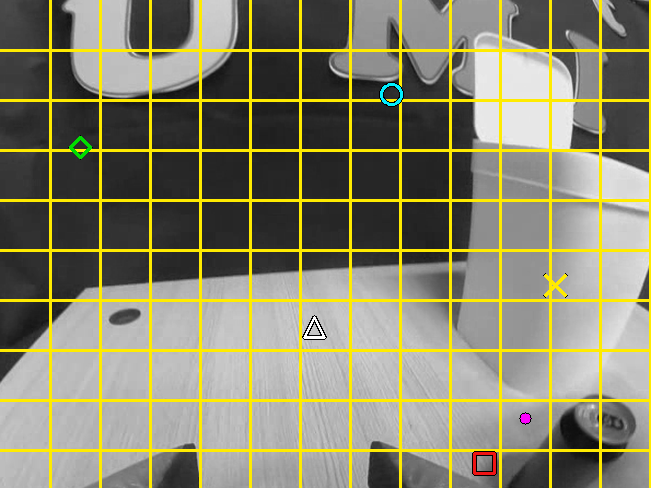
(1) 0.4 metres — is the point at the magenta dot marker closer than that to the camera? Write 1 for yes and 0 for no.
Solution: 1
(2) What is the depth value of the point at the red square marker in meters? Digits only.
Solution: 0.224
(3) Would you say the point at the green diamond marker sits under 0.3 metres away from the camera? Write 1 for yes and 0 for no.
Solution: 0
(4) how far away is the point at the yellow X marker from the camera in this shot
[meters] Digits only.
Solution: 0.287
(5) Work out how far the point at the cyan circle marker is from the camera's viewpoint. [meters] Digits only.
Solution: 0.521
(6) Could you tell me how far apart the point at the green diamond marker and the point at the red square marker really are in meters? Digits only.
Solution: 0.715
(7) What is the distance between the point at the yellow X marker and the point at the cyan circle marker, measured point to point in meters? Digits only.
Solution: 0.407
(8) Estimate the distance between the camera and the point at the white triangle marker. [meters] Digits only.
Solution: 0.460
